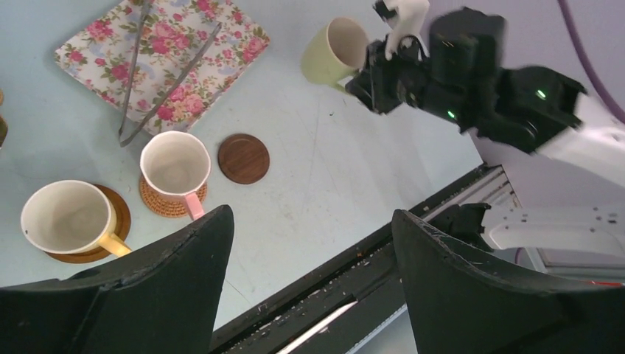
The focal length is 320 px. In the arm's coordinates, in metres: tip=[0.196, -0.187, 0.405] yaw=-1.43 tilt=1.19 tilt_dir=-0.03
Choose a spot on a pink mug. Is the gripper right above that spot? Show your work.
Pink mug: at (175, 164)
Spot straight below the gripper: (212, 251)
Error right in the picture ≈ -0.069 m
Error up in the picture ≈ 0.128 m
Picture right, in the arm's axes = (cos(yaw), sin(yaw)) = (cos(-1.43), sin(-1.43)) = (0.140, -0.990)
Picture up, in the arm's axes = (-sin(yaw), cos(yaw)) = (0.990, 0.140)
Move = error right · picture right + error up · picture up = -0.069 · (0.140, -0.990) + 0.128 · (0.990, 0.140) = (0.117, 0.086) m
Target = tip + move = (0.196, -0.187) + (0.117, 0.086) = (0.313, -0.101) m
Distance to move = √(0.117² + 0.086²) = 0.145 m
Lined up (within 0.02 m)? 0.145 ≥ 0.02, so no
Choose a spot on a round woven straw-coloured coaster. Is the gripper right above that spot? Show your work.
Round woven straw-coloured coaster: at (170, 209)
Spot straight below the gripper: (212, 251)
Error right in the picture ≈ -0.068 m
Error up in the picture ≈ 0.062 m
Picture right, in the arm's axes = (cos(yaw), sin(yaw)) = (cos(-1.43), sin(-1.43)) = (0.140, -0.990)
Picture up, in the arm's axes = (-sin(yaw), cos(yaw)) = (0.990, 0.140)
Move = error right · picture right + error up · picture up = -0.068 · (0.140, -0.990) + 0.062 · (0.990, 0.140) = (0.052, 0.076) m
Target = tip + move = (0.196, -0.187) + (0.052, 0.076) = (0.248, -0.111) m
Distance to move = √(0.052² + 0.076²) = 0.092 m
Lined up (within 0.02 m)? 0.092 ≥ 0.02, so no
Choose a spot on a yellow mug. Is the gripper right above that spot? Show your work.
Yellow mug: at (350, 40)
Spot straight below the gripper: (212, 251)
Error right in the picture ≈ 0.166 m
Error up in the picture ≈ 0.323 m
Picture right, in the arm's axes = (cos(yaw), sin(yaw)) = (cos(-1.43), sin(-1.43)) = (0.140, -0.990)
Picture up, in the arm's axes = (-sin(yaw), cos(yaw)) = (0.990, 0.140)
Move = error right · picture right + error up · picture up = 0.166 · (0.140, -0.990) + 0.323 · (0.990, 0.140) = (0.343, -0.119) m
Target = tip + move = (0.196, -0.187) + (0.343, -0.119) = (0.539, -0.306) m
Distance to move = √(0.343² + (-0.119)²) = 0.363 m
Lined up (within 0.02 m)? 0.363 ≥ 0.02, so no
